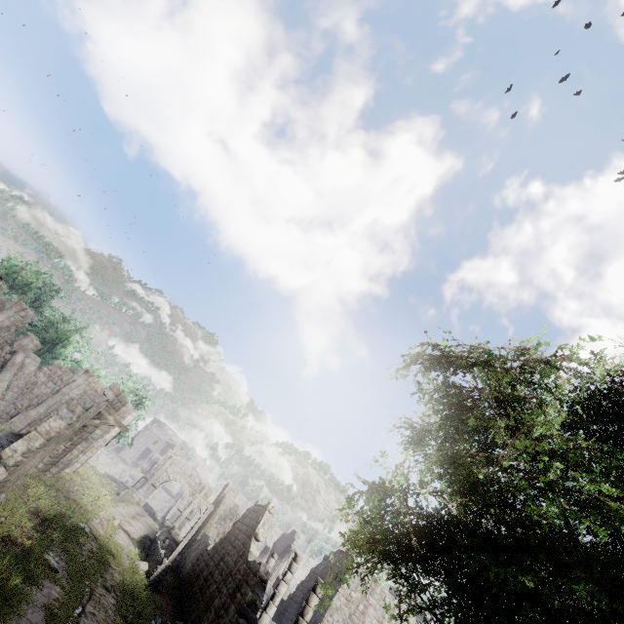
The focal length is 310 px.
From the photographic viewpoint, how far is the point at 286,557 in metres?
34.7

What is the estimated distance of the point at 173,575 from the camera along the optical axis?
891 inches

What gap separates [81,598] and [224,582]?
23.3 feet

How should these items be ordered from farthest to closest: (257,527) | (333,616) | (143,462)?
(143,462)
(333,616)
(257,527)

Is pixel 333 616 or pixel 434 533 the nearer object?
pixel 434 533

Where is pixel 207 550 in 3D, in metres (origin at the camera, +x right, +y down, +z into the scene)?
(-7.40, 16.82, 22.02)

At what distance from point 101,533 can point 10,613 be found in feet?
38.6

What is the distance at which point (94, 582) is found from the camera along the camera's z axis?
12.8 m

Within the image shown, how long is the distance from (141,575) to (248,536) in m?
6.58

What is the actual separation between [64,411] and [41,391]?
534 inches

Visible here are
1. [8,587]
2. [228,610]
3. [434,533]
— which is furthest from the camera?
[228,610]

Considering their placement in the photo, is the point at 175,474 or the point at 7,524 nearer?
the point at 7,524

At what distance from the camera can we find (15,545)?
10906 millimetres

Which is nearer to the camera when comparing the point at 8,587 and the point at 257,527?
the point at 8,587

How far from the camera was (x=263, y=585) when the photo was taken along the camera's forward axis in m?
13.8

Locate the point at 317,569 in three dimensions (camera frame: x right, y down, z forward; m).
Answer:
(0.47, 22.83, 27.62)

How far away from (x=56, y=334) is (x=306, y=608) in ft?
97.3

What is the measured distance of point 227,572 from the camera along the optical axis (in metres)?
16.5

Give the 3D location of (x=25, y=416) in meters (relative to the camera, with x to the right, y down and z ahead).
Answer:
(-21.77, 7.97, 23.73)

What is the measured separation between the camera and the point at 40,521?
44.4 ft

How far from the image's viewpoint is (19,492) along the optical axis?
47.6 feet

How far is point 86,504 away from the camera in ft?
68.3

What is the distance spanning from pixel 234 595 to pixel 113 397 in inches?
480
